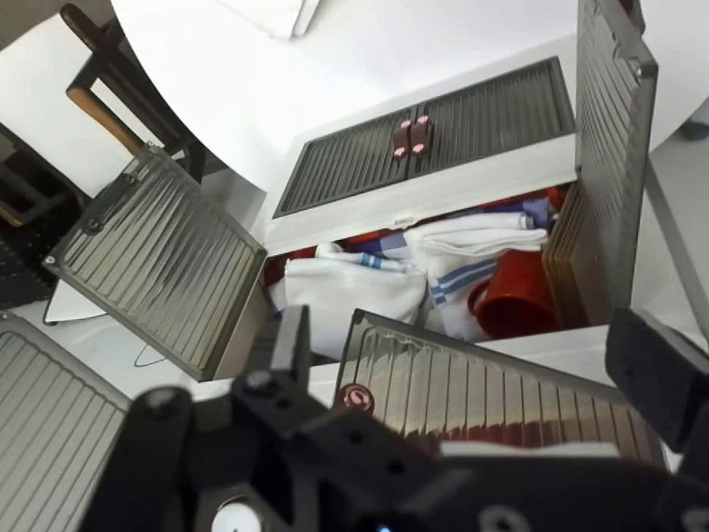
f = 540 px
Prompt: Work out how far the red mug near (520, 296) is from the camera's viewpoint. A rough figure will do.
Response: 54 cm

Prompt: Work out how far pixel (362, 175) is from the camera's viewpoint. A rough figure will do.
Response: 72 cm

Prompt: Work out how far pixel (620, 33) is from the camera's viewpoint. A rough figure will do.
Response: 30 cm

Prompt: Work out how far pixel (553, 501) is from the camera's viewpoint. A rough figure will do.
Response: 9 cm

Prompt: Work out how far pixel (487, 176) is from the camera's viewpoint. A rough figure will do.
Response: 59 cm

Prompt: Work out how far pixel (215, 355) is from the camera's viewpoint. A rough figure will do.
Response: 58 cm

